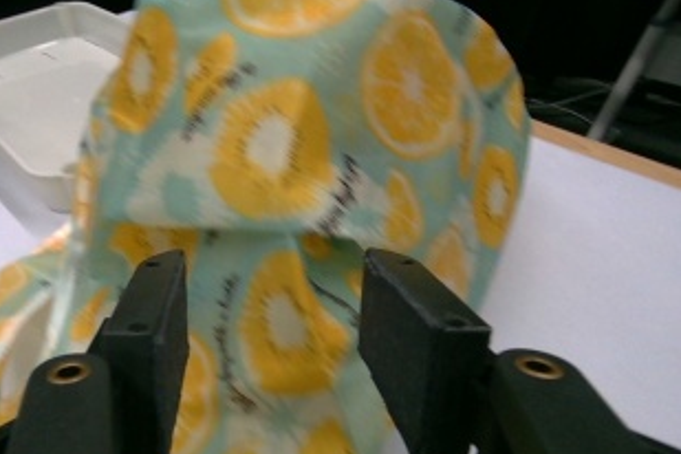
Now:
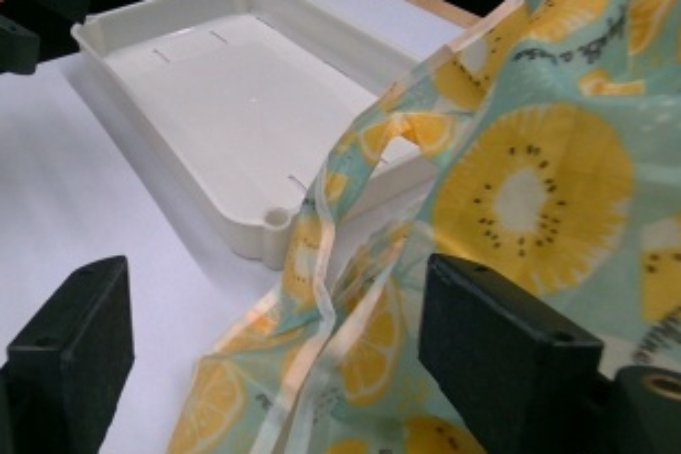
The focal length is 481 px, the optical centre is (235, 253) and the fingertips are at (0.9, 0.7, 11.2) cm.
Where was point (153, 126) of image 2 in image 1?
out of view
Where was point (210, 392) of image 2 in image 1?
[1, 283]
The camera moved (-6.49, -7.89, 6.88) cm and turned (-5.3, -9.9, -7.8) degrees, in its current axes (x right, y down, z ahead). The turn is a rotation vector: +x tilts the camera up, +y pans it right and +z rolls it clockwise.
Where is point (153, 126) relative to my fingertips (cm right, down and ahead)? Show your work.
Match in image 1: out of view, so can't triangulate
Depth by eye ≈ 33.0 cm
Right of the camera = (x - centre x) · depth / focal length = (153 - 235) · 33.0 / 481 = -5.6 cm
Down from the camera = (y - centre y) · depth / focal length = (126 - 253) · 33.0 / 481 = -8.7 cm
From the fingertips = (right, down, depth) - fingertips = (-5.6, -8.7, 33.0) - (0.9, 0.7, 11.2) = (-6.5, -9.4, 21.8) cm
Between the fingers? no
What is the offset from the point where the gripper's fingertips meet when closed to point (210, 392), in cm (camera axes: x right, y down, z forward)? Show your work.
Match in image 1: (1, 283)
Lens distortion: small
Without the rotation = (1, 283) rotated by (5.3, 9.9, 7.8) degrees = (97, 213)
Shift in y = 213 - 392 = -179 px
Pixels from centre = 213 - 253 = -40 px
Depth = (focal length · move down - pixels from centre · move ahead) / shift = (481 · (-7.89) - (-40) · 6.88) / (-179) = (-3795.09 - (-275.2)) / (-179) = -3519.89 / (-179) = 19.7 cm
Right of the camera = (x - centre x) · depth / focal length = (210 - 235) · 19.7 / 481 = -1.0 cm
Down from the camera = (y - centre y) · depth / focal length = (392 - 253) · 19.7 / 481 = 5.7 cm
From the fingertips = (right, down, depth) - fingertips = (-1.0, 5.7, 19.7) - (0.9, 0.7, 11.2) = (-1.9, 5.0, 8.5) cm
Between the fingers? no
